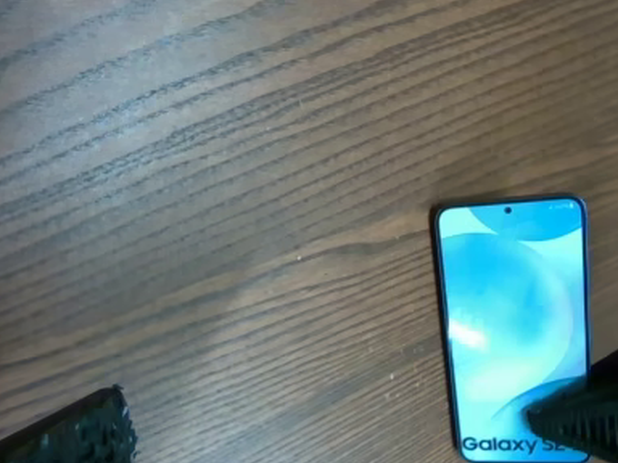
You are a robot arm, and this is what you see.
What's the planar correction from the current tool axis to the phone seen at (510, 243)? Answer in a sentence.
The gripper should go 64 mm to the right and 52 mm down.
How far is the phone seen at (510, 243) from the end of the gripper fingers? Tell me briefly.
193 mm.
